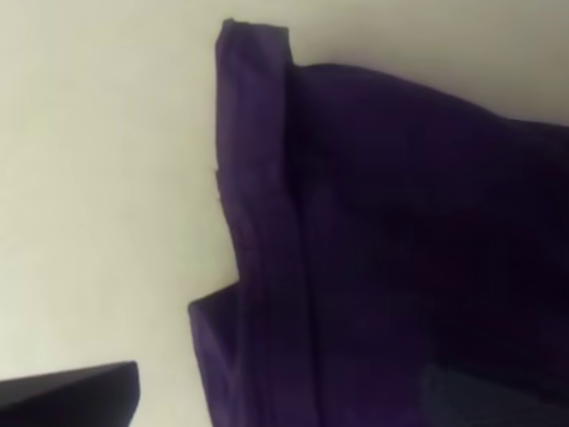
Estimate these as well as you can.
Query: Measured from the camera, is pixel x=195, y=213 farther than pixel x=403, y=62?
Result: No.
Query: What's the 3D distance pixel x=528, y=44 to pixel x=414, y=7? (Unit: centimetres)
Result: 6.6
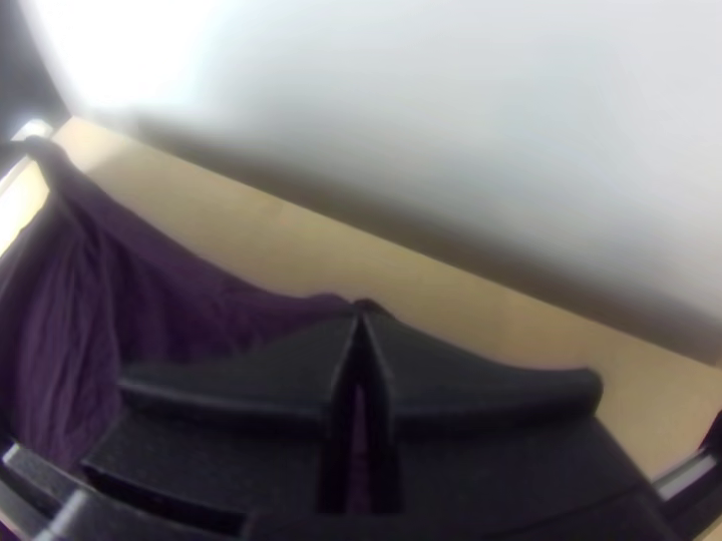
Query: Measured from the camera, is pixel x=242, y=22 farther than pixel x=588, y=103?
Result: Yes.
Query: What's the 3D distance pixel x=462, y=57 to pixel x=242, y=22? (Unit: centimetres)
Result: 22.1
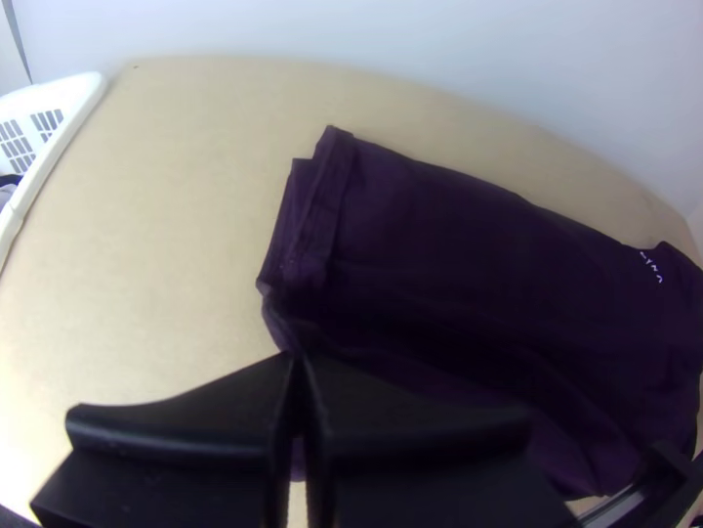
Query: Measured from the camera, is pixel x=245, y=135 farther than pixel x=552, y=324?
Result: Yes.
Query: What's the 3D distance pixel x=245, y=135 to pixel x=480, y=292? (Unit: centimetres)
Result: 23.6
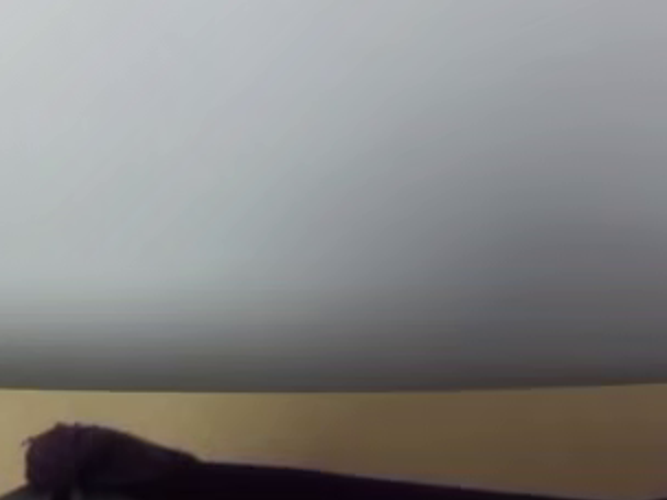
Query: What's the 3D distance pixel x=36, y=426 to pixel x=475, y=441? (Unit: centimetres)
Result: 15.2
